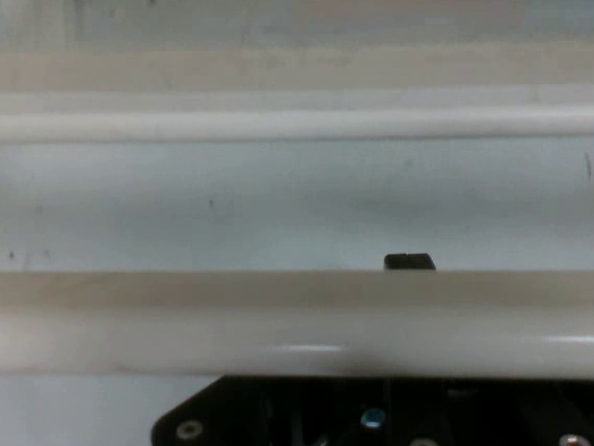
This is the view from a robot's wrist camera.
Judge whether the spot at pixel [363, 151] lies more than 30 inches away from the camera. no
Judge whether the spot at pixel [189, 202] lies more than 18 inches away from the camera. no
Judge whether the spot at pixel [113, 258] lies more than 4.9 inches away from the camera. yes
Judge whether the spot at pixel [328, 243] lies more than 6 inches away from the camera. yes
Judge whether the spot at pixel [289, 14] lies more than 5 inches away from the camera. yes
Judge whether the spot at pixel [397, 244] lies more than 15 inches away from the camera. no
